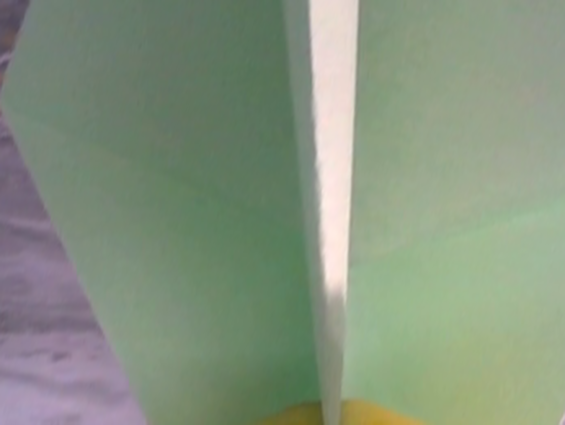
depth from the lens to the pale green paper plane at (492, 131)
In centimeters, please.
Approximately 7.7 centimetres.
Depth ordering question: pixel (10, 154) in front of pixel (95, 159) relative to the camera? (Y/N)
N.
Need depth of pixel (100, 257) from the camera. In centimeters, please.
Approximately 8.6 centimetres.
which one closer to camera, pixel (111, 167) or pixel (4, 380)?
Pixel (111, 167).
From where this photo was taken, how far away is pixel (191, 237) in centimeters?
Approximately 8.1 centimetres.
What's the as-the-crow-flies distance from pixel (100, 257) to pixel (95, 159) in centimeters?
Approximately 1.4 centimetres.
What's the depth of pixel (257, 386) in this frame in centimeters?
Approximately 8.9 centimetres.
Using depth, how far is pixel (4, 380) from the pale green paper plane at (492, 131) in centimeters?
Approximately 9.9 centimetres.
